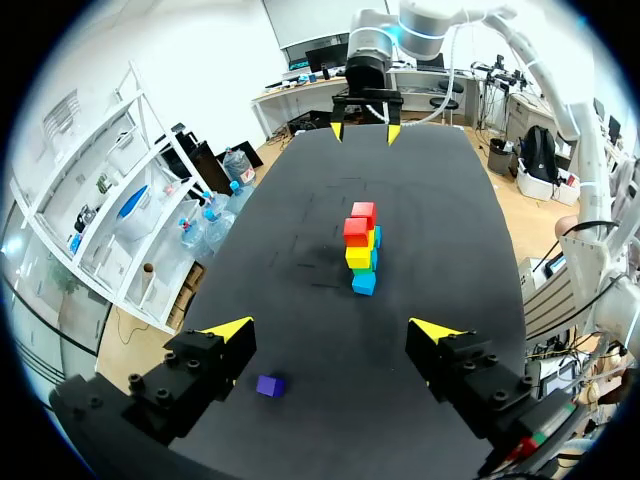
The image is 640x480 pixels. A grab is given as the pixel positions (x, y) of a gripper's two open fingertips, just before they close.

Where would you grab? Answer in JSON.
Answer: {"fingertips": [[271, 405], [275, 366]]}

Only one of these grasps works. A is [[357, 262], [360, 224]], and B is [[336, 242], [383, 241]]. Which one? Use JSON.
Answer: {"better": "B", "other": "finger_hits_object"}

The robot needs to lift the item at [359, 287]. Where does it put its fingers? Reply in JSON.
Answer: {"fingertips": [[340, 240], [379, 241]]}

